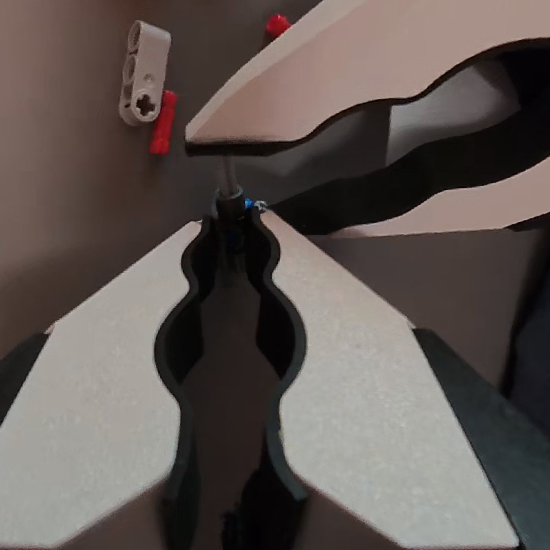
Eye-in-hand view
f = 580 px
| spatial distance the spot at pixel (447, 283) to the spot at pixel (450, 118) (metres) | 0.085 |
| straight-line distance the spot at pixel (179, 104) to the spot at pixel (300, 463) (metres) | 0.104 |
| greater camera distance (the spot at pixel (300, 463), the spot at pixel (487, 265)) | spot at pixel (487, 265) |
| d_depth(the spot at pixel (447, 283), the spot at pixel (450, 118)) (metres) | 0.070 |
| the spot at pixel (179, 104) distance from viewpoint (metres) | 0.147 |
